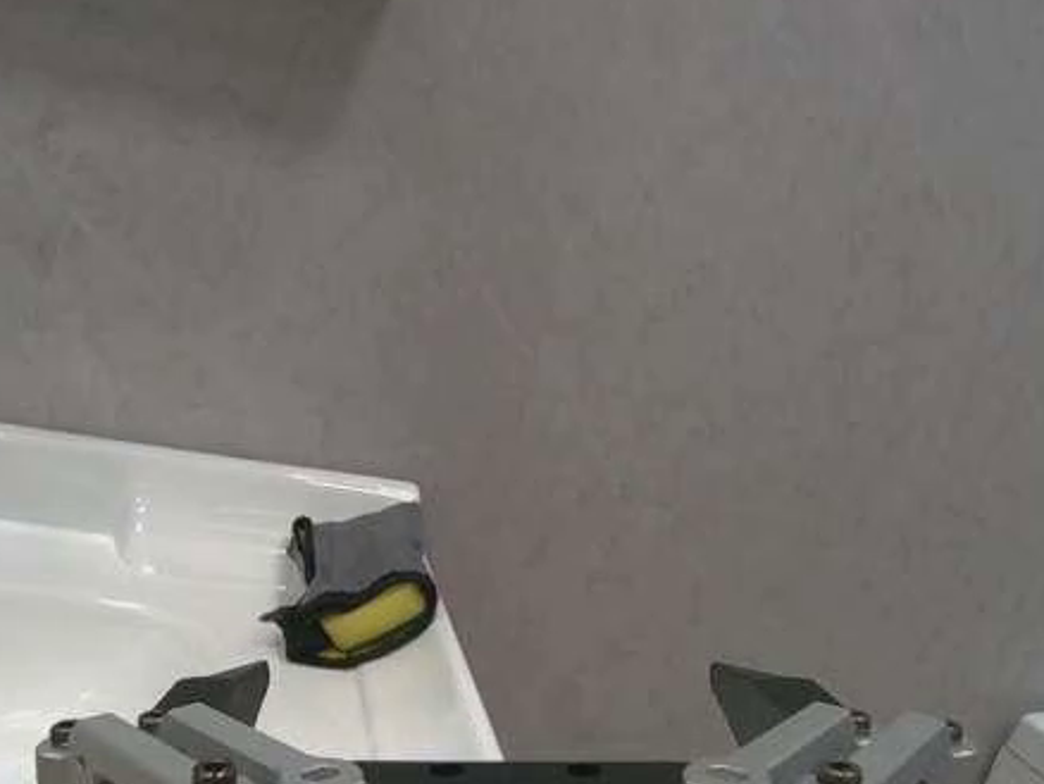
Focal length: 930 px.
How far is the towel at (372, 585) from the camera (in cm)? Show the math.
Real size ≈ 8.8 cm
Edges: (293, 598), (430, 576)
Size in pixels = √((430 − 293)² + (598 − 576)²) = 139 px
Distance from the camera = focal length × real size / size in pixels = 930 × 8.8 / 139 = 58.9 cm
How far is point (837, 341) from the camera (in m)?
0.806
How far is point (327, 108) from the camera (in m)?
0.671
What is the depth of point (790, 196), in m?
0.757
